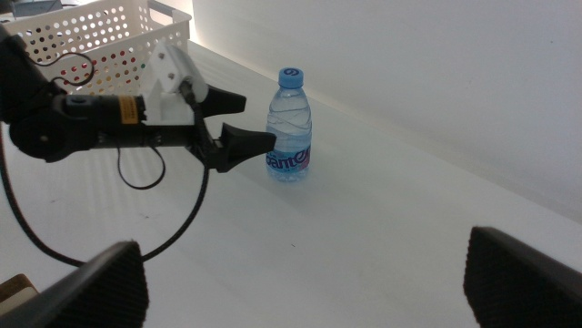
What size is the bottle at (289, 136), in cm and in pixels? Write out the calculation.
Physical size ≈ 16.6 cm
Edges: (289, 67), (289, 181)
Size in the image = 181 - 67 = 114 px
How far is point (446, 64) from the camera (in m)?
0.65
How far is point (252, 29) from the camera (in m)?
0.89
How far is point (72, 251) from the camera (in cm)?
49.3
